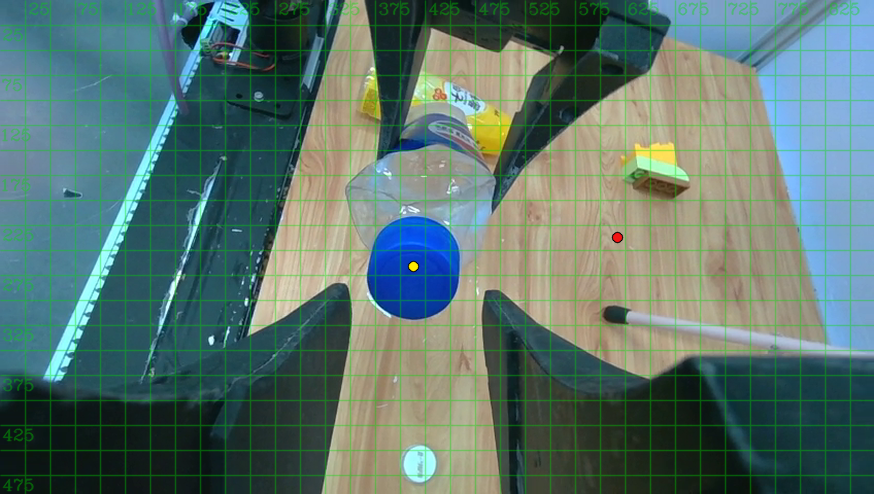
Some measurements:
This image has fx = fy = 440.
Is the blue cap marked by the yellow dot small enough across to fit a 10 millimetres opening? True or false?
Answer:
false
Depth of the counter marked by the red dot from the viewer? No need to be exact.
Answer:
The z-distance from the camera to the counter marked by the red dot is 549 millimetres.
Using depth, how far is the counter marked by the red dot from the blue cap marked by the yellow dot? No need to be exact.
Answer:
The real-world distance between the counter marked by the red dot and the blue cap marked by the yellow dot is approximately 476 millimetres.
